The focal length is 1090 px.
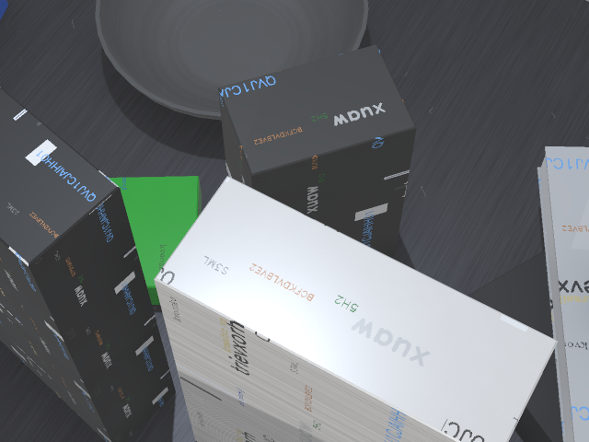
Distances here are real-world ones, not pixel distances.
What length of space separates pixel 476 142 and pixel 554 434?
0.23m

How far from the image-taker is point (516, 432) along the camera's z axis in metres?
0.67

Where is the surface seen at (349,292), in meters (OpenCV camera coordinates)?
(0.024, 0.031, 0.471)

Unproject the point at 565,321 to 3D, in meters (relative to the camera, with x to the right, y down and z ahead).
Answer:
(0.158, 0.059, 0.635)

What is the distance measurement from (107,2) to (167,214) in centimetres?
17.7

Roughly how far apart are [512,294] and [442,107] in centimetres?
17.6

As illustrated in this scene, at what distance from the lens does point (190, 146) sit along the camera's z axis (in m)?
0.78

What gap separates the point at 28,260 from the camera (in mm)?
450

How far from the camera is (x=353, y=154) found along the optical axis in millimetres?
600

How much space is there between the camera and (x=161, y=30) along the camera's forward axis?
818mm

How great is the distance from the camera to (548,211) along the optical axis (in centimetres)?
68.8

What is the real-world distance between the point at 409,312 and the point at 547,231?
25.2 centimetres

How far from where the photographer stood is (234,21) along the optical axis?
825mm

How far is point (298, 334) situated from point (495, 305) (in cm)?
24.1

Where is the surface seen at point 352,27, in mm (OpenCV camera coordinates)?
(41, -140, 788)

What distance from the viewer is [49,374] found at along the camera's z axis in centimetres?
64.3

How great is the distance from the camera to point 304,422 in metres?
0.53
